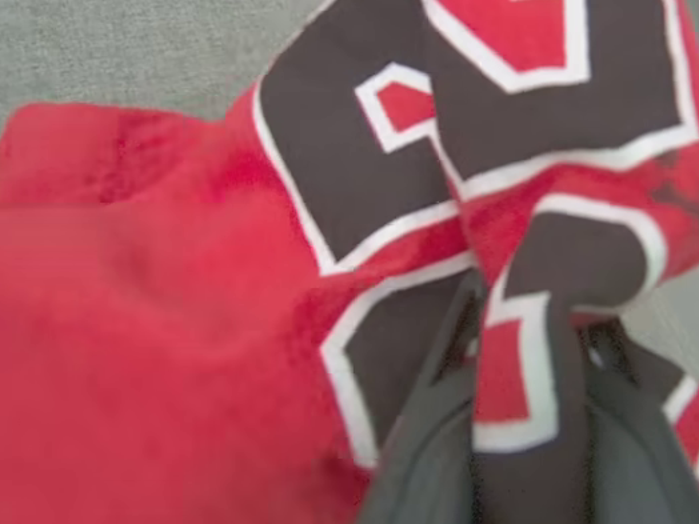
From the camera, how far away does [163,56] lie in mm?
224

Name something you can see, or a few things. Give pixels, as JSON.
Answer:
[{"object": "garment", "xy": [70, 416]}]

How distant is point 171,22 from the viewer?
232 mm

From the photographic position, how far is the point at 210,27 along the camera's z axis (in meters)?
0.232

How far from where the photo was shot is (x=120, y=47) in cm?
22.5

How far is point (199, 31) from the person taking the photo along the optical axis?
23.1 centimetres

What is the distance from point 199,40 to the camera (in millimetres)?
229

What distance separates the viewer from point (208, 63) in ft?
0.734

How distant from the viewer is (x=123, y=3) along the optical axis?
0.772 ft
